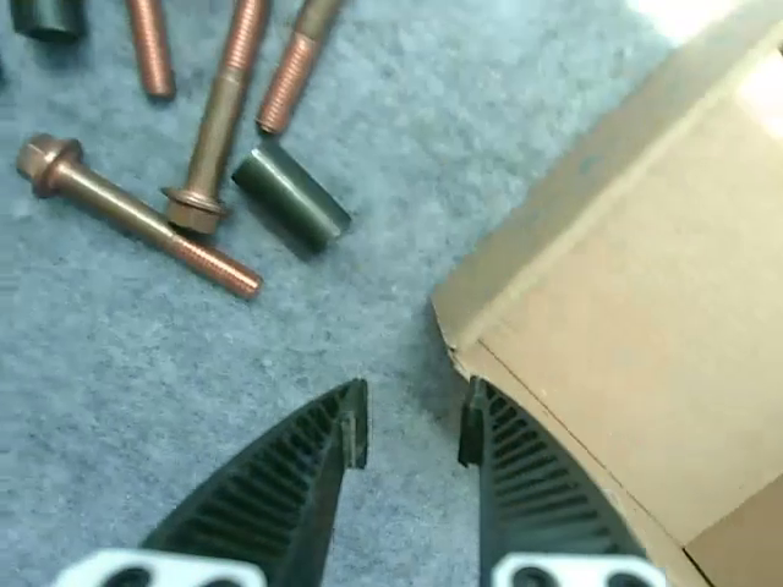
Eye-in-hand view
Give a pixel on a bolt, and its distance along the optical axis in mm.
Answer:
135,214, 166 mm
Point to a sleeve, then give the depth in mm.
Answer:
291,198, 163 mm
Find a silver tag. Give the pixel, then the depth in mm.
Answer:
This photo doesn't show any silver tag.
